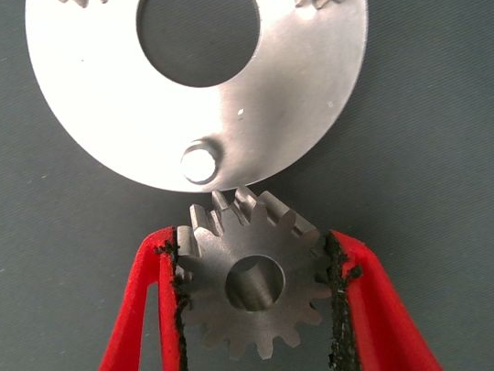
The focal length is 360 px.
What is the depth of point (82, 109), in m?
0.143
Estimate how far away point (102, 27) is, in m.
0.140
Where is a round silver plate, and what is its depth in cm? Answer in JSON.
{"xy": [136, 119], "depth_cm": 14.5}
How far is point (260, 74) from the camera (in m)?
0.145
